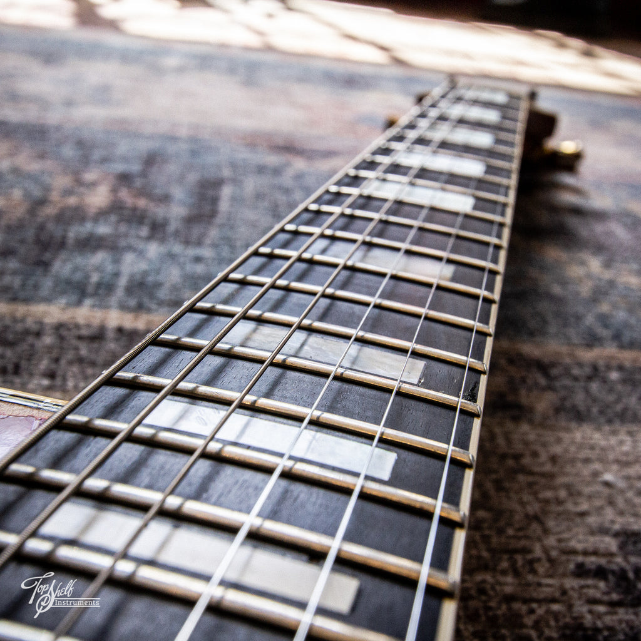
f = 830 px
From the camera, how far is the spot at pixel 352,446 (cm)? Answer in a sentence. Seen from the camera, the spot at pixel 352,446 lies at a depth of 10.6 cm.
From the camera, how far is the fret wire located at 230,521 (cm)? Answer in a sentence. Seen from the camera, the fret wire located at 230,521 lies at a depth of 9.4 cm.
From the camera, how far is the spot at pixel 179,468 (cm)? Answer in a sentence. Seen from the camera, the spot at pixel 179,468 lies at a depth of 10.1 cm.
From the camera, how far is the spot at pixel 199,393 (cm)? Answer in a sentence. Seen from the camera, the spot at pixel 199,393 lies at a depth of 11.2 cm.
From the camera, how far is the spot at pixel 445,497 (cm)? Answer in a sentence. Seen from the camera, the spot at pixel 445,497 lies at a depth of 10.0 cm.
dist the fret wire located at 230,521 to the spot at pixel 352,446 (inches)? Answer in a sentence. Between the fret wire located at 230,521 and the spot at pixel 352,446, the distance is 0.8 in.
